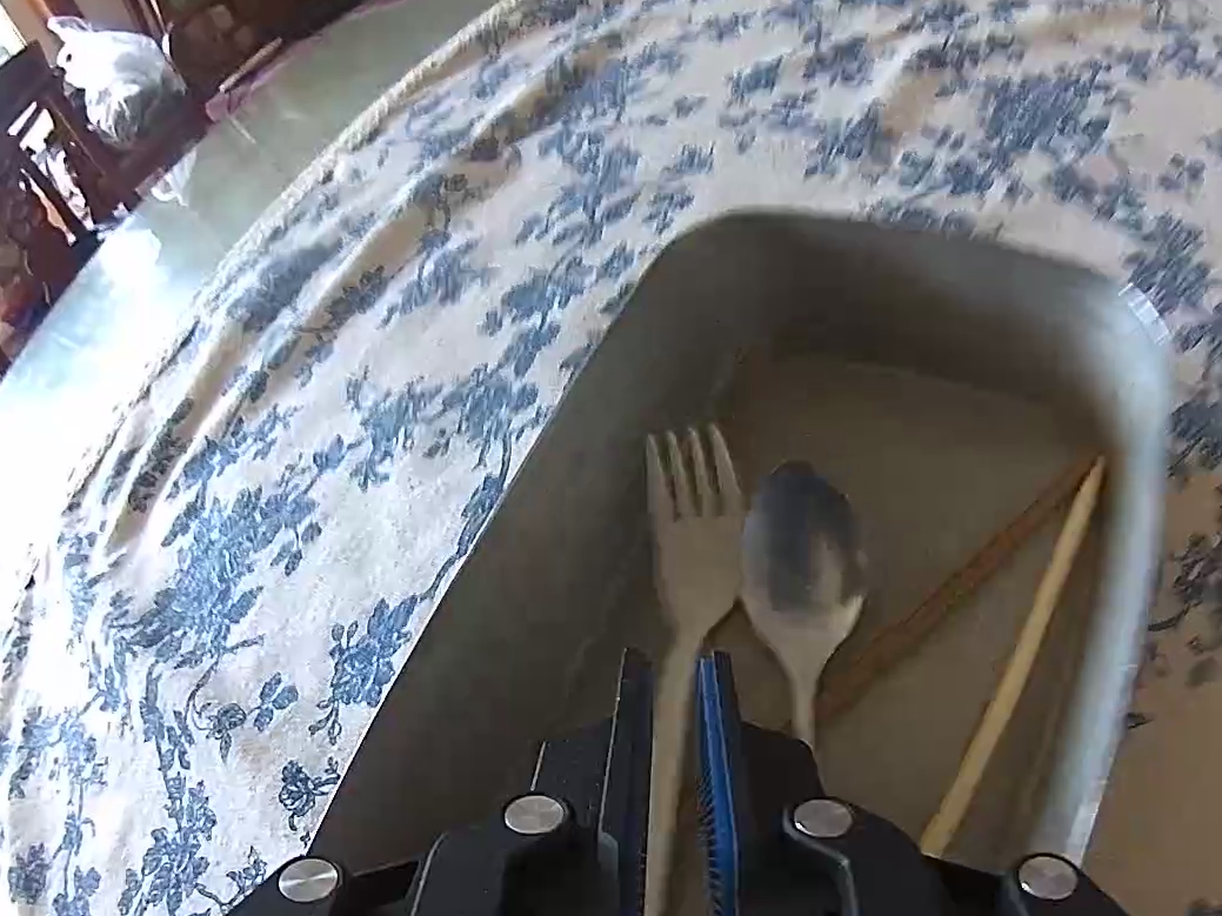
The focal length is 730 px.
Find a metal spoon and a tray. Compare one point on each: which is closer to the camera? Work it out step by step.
Metal spoon: at (803, 560), depth ≈ 15.7 cm
Tray: at (941, 375), depth ≈ 19.1 cm
Compare the depths: 15.7 < 19.1
Answer: metal spoon
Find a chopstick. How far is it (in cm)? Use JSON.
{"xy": [941, 831], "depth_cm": 13.6}
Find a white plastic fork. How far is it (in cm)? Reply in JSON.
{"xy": [699, 507], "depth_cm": 18.0}
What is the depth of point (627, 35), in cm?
38.6
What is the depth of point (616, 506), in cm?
17.9
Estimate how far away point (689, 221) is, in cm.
26.3
